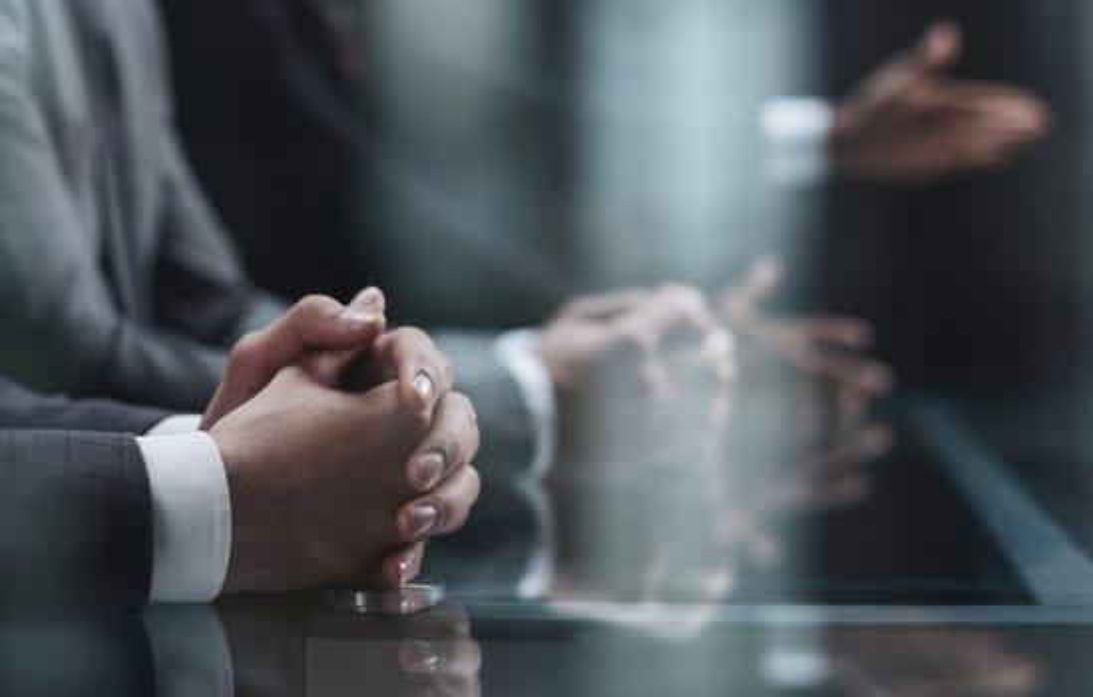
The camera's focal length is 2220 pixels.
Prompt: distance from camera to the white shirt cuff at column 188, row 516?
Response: That's 97.6 centimeters.

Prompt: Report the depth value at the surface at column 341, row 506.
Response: Approximately 99.3 centimeters.

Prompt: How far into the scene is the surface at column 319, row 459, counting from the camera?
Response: It's roughly 98.7 centimeters from the lens.

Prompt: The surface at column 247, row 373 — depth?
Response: It's roughly 101.5 centimeters from the lens.

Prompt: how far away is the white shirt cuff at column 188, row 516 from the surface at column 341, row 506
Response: About 6.8 centimeters, straight-line.

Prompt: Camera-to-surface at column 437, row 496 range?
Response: Its depth is about 101.2 centimeters.

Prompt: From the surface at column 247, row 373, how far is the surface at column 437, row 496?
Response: I'd say 10.3 centimeters.

